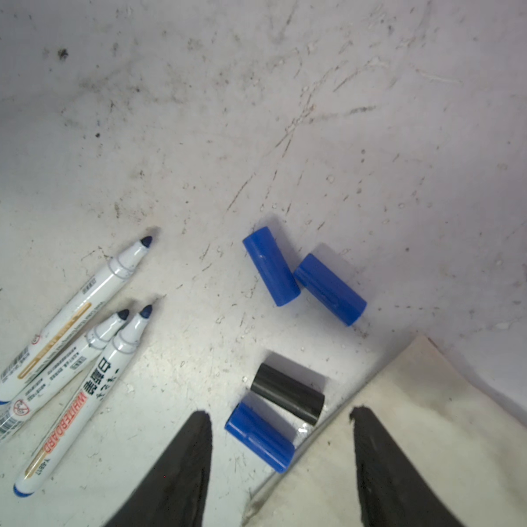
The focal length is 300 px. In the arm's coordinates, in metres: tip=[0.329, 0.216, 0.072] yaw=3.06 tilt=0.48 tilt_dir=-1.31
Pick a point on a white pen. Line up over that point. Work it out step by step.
White pen: at (112, 277)
Going straight down, the gripper lands at: (293, 362)
Offset right in the image ≈ -0.089 m
Offset up in the image ≈ 0.040 m
Image right, in the arm's axes = (cos(yaw), sin(yaw)) = (cos(3.06), sin(3.06)) = (-0.997, 0.082)
Image up, in the arm's axes = (-sin(yaw), cos(yaw)) = (-0.082, -0.997)
Move = offset right × image right + offset up × image up = -0.089 × (-0.997, 0.082) + 0.040 × (-0.082, -0.997) = (0.085, -0.047) m
Goal = tip + move = (0.329, 0.216) + (0.085, -0.047) = (0.414, 0.169) m
Distance to move = √(0.085² + (-0.047)²) = 0.097 m
Lined up to begin with (within 0.02 m)? 0.097 ≥ 0.02, so no
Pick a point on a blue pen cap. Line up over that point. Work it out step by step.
Blue pen cap: at (261, 246)
Going straight down, the gripper lands at: (293, 362)
Offset right in the image ≈ -0.012 m
Offset up in the image ≈ 0.054 m
Image right, in the arm's axes = (cos(yaw), sin(yaw)) = (cos(3.06), sin(3.06)) = (-0.997, 0.082)
Image up, in the arm's axes = (-sin(yaw), cos(yaw)) = (-0.082, -0.997)
Move = offset right × image right + offset up × image up = -0.012 × (-0.997, 0.082) + 0.054 × (-0.082, -0.997) = (0.008, -0.055) m
Goal = tip + move = (0.329, 0.216) + (0.008, -0.055) = (0.337, 0.161) m
Distance to move = √(0.008² + (-0.055)²) = 0.056 m
Lined up to begin with (within 0.02 m)? 0.056 ≥ 0.02, so no
